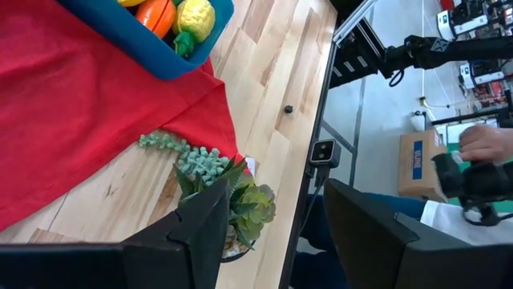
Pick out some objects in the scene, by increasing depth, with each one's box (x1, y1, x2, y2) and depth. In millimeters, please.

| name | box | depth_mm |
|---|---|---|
| green succulent plant | [229, 185, 276, 248] | 251 |
| blue plastic bin | [58, 0, 234, 79] | 251 |
| red cloth | [0, 0, 237, 230] | 251 |
| green succulent plant | [138, 133, 229, 185] | 282 |
| yellow toy pineapple | [172, 0, 216, 56] | 314 |
| small black camera | [309, 139, 341, 169] | 466 |
| cardboard box | [398, 129, 447, 202] | 2868 |

